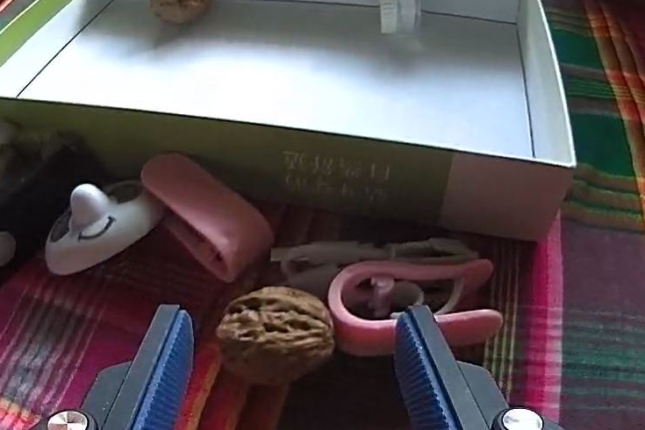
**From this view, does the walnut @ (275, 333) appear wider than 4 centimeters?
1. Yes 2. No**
2. No

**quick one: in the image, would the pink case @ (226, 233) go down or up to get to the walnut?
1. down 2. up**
1. down

